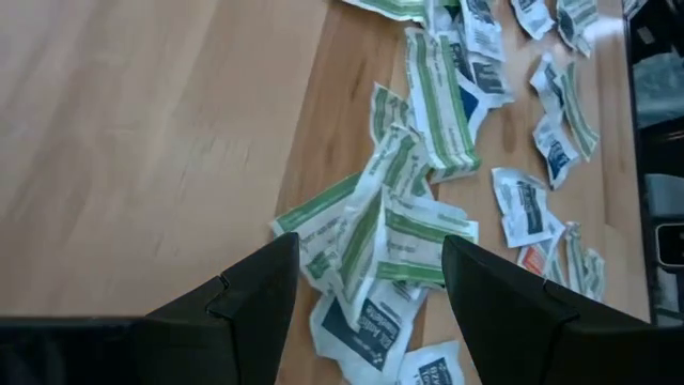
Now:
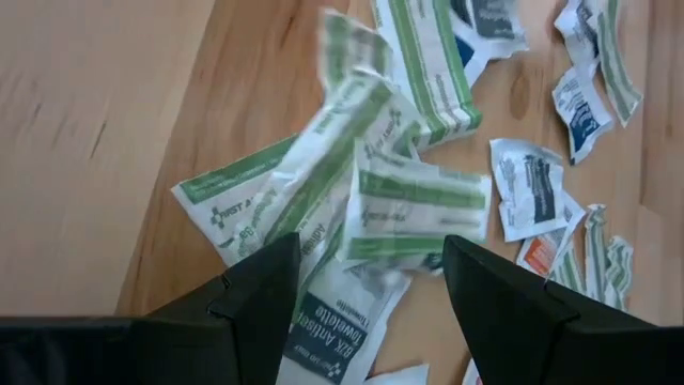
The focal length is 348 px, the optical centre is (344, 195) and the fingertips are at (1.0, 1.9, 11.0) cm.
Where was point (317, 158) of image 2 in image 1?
[373, 194]
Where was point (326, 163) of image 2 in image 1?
[379, 196]
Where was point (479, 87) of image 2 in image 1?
[482, 128]
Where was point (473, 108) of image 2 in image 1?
[475, 154]
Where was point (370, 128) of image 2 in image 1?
[402, 169]
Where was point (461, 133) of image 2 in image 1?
[466, 172]
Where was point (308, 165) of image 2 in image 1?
[367, 200]
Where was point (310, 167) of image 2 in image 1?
[368, 201]
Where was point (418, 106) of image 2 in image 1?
[436, 149]
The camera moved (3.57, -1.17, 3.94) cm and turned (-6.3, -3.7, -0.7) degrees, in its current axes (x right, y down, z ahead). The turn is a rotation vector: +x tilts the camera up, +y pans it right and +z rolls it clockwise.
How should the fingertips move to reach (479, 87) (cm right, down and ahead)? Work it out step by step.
In image 1: (482, 128)
Lens distortion: small
Corrected for the turn = (482, 128) rotated by (6.3, 3.7, 0.7) degrees = (514, 87)
Parallax in x = 514 - 479 = 35 px
Pixels from centre = 514 - 344 = 170 px
Depth = (focal length * move right - pixels from centre * move ahead) / parallax = (348 * 3.57 - 170 * 3.94) / 35 = (1242.36 - 669.8) / 35 = 572.56 / 35 = 16.4 cm
Right of the camera = (x - centre x) * depth / focal length = (479 - 344) * 16.4 / 348 = 6.4 cm
Down from the camera = (y - centre y) * depth / focal length = (87 - 195) * 16.4 / 348 = -5.1 cm
From the fingertips = (right, down, depth) - fingertips = (6.4, -5.1, 16.4) - (1.0, 1.9, 11.0) = (5.4, -7.0, 5.4) cm
If I closed now, would that point be between the fingertips? no
